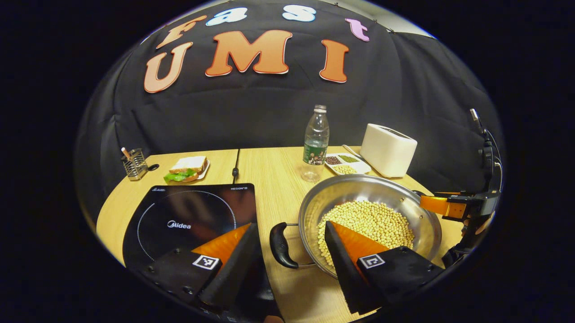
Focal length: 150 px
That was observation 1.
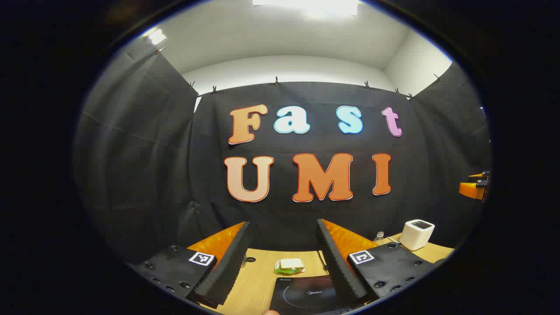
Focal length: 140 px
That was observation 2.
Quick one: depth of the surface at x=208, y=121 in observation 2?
~933 millimetres
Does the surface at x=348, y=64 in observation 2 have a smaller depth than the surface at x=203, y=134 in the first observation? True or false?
False
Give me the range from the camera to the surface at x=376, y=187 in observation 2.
~678 millimetres
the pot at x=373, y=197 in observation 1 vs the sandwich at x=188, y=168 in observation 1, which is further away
The sandwich
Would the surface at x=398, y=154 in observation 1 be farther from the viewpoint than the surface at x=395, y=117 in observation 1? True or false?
False
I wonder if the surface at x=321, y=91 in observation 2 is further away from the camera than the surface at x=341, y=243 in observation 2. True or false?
True
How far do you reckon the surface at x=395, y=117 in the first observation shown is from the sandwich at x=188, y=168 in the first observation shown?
~980 millimetres
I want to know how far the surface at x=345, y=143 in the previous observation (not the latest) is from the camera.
~682 millimetres
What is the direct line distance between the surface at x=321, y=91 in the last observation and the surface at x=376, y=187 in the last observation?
~834 millimetres
